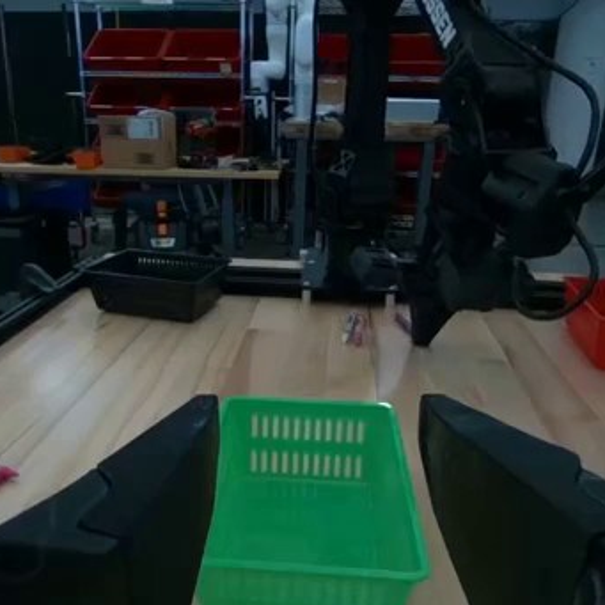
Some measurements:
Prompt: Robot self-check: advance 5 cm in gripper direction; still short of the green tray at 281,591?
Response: Yes.

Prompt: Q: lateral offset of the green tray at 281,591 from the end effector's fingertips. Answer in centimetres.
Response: 0.9 cm to the left.

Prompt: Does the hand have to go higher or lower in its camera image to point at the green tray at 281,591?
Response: Down.

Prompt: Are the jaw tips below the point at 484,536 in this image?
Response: No.

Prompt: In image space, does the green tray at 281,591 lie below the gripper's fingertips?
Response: Yes.

